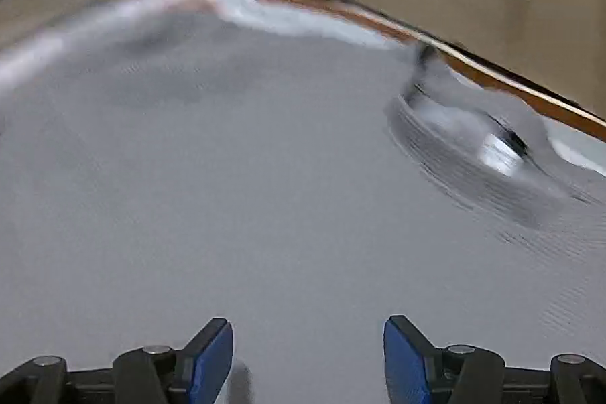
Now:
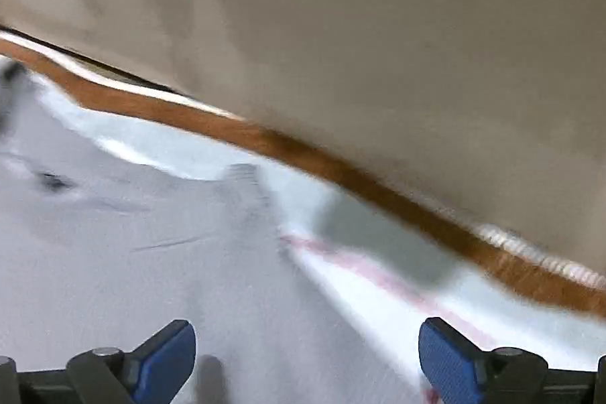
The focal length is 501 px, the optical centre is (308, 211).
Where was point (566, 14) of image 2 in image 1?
out of view
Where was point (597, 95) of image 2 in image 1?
out of view
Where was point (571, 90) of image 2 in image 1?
out of view
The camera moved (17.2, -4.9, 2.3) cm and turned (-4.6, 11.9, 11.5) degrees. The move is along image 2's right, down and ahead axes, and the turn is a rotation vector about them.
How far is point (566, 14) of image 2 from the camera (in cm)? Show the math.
Match in image 1: out of view, so can't triangulate
Depth by eye ≈ 15.7 cm
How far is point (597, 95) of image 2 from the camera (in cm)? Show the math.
Match in image 1: out of view, so can't triangulate
Depth by eye ≈ 17.1 cm
